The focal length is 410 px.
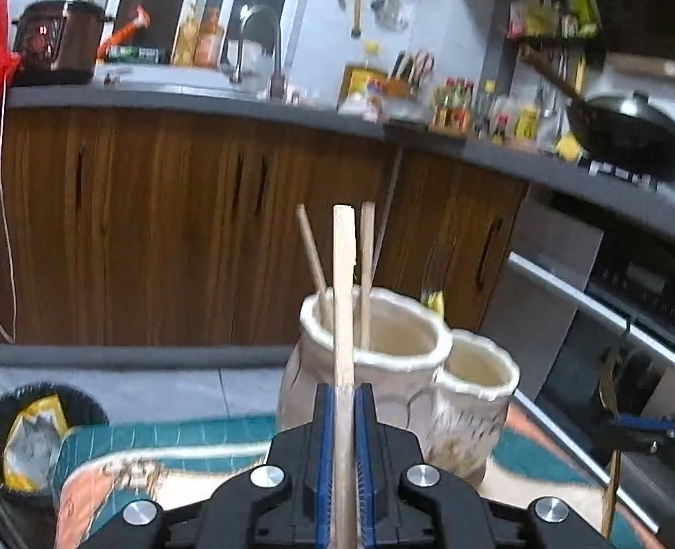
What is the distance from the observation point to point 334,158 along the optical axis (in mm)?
1063

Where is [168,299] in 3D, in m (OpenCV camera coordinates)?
(-0.456, 0.064, 1.040)

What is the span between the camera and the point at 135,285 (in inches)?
38.90

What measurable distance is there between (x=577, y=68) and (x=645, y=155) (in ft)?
1.926

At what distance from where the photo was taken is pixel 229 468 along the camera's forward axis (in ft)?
0.906

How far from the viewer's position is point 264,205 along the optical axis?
104.4 centimetres

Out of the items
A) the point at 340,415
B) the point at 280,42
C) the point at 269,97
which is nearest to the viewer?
the point at 340,415

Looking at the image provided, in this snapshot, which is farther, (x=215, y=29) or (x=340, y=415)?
(x=215, y=29)

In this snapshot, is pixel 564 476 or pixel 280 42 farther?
pixel 280 42

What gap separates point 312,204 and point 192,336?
1.661ft

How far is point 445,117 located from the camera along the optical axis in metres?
1.336

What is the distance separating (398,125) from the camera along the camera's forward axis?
1.042 m

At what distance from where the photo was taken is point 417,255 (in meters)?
1.033

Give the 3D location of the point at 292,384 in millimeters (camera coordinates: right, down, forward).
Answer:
(-25, 60, 218)

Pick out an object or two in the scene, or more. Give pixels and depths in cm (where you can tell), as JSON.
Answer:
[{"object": "single wooden chopstick", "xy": [344, 289], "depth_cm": 13.8}, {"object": "patterned mat", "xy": [186, 461], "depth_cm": 26.6}, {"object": "cream ceramic holder", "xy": [379, 388]}]

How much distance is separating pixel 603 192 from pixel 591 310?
7.11 inches

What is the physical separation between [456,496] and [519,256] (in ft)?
2.266

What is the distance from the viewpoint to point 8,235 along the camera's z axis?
794mm
